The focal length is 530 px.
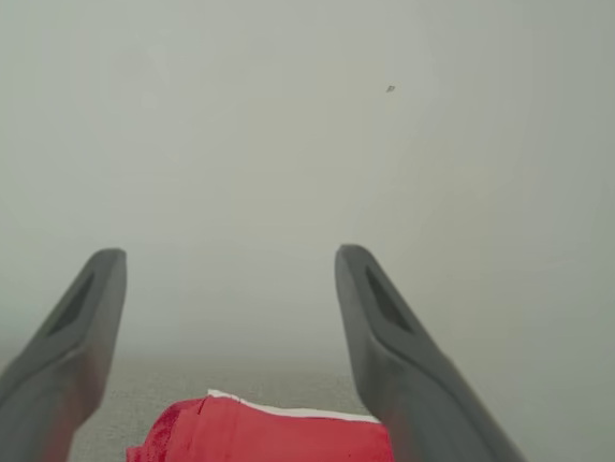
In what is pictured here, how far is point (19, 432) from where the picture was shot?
2.57 inches

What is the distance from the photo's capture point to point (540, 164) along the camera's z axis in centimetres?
51.0

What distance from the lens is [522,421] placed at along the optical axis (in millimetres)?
623

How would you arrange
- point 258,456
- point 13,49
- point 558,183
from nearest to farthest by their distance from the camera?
point 258,456 < point 13,49 < point 558,183

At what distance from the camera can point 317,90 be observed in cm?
45.5

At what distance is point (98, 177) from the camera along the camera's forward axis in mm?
457

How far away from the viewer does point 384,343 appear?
0.088m

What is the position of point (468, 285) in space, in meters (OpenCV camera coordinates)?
(0.160, 0.055, 0.548)

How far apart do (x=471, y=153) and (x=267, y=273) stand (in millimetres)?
218

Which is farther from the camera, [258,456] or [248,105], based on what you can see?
[248,105]

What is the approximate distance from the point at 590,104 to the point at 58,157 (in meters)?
0.473

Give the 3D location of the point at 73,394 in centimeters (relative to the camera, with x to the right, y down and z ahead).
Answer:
(-3.7, 2.6, 7.8)

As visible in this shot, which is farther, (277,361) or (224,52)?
(277,361)

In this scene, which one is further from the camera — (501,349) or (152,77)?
(501,349)

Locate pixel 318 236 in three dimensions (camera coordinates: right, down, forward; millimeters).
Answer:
(9, 5, 508)

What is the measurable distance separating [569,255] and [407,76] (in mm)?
251

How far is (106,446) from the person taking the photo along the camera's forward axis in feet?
1.030

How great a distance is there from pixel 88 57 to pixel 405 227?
1.051 ft

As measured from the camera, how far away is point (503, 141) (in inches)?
19.56

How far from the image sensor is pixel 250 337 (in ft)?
1.770

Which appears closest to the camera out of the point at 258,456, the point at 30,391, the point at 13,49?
the point at 30,391

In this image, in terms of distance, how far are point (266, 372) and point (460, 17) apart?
38.0cm
